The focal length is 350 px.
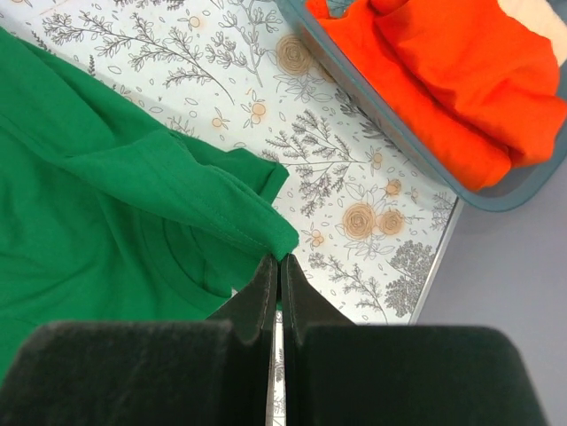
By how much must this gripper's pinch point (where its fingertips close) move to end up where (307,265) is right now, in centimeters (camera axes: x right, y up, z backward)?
(2.7, -3.2, -21.6)

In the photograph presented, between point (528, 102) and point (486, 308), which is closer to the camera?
point (528, 102)

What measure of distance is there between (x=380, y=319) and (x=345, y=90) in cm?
25.4

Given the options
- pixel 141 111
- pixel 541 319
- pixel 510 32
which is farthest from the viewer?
pixel 541 319

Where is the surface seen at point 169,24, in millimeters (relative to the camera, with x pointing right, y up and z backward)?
(-101, 169, -304)

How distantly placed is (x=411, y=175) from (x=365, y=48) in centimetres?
15.2

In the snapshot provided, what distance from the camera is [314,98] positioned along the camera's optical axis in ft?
1.15

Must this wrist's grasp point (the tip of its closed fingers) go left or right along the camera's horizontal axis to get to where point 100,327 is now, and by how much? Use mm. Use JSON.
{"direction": "left", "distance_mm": 17}

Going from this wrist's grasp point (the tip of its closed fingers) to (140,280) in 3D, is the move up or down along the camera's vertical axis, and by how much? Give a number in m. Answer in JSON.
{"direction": "down", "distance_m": 0.037}

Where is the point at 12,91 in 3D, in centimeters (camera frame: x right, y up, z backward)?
(-19.1, 8.8, -24.2)

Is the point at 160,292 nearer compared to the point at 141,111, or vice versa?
the point at 141,111

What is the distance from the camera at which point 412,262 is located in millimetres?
405

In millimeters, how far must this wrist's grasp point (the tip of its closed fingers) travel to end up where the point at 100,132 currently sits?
184

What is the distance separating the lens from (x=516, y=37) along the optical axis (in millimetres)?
302

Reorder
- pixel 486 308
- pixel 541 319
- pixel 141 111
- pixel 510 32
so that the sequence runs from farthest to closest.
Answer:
pixel 486 308 → pixel 541 319 → pixel 510 32 → pixel 141 111

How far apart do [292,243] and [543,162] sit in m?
0.33

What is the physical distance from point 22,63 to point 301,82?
0.745 feet

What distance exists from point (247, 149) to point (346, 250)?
151mm

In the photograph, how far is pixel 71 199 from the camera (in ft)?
0.94

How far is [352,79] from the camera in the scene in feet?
0.92

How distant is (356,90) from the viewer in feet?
1.00

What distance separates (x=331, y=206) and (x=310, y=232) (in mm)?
35

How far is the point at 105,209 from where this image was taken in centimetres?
28.9

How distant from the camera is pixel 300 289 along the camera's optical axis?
101 millimetres

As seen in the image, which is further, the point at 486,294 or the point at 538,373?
the point at 486,294

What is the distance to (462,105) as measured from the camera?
312 mm

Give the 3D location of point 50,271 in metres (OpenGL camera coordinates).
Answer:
(-0.195, -0.045, -0.287)
